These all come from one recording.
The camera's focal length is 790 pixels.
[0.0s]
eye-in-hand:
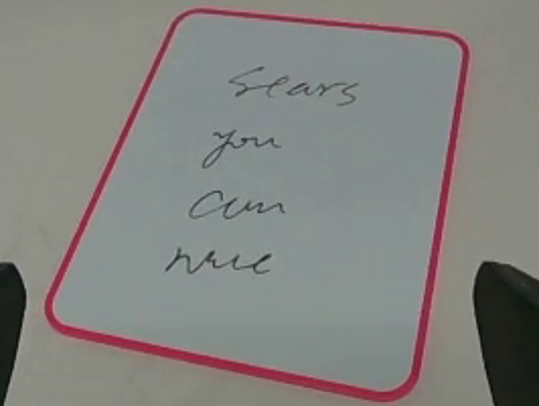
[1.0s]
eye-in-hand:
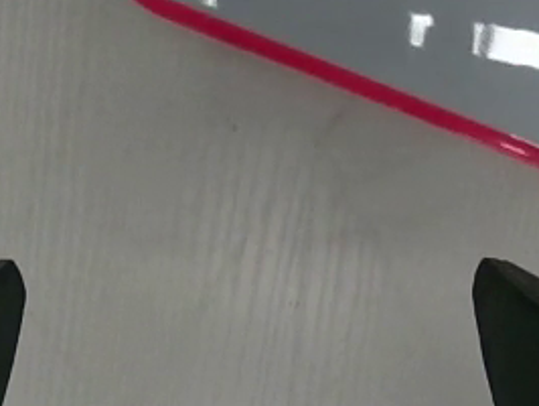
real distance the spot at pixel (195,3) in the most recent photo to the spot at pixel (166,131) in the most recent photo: 4.2 cm
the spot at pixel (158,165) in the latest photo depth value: 25.8 cm
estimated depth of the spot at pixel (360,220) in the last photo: 25.6 cm
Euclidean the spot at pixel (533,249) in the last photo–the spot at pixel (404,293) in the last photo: 4.3 cm
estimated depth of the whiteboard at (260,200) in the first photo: 63.3 cm
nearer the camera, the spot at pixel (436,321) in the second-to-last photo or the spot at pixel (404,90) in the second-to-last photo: The spot at pixel (436,321) in the second-to-last photo
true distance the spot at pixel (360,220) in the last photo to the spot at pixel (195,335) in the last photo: 7.1 cm
